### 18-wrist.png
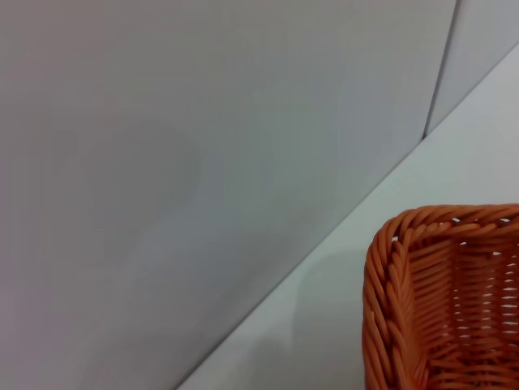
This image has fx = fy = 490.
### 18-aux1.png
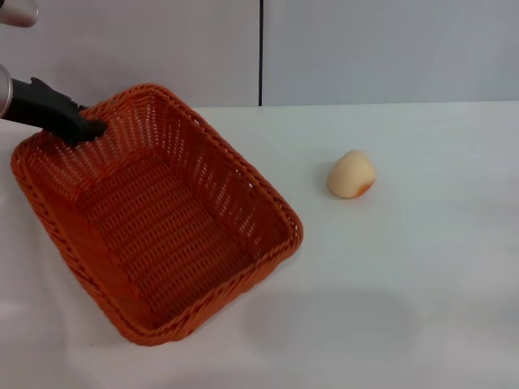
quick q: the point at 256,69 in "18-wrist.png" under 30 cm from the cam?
Yes

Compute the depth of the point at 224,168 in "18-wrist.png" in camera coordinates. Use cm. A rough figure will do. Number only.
20

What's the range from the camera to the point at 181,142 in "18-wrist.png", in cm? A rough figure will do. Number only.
17

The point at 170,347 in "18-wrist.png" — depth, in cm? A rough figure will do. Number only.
25

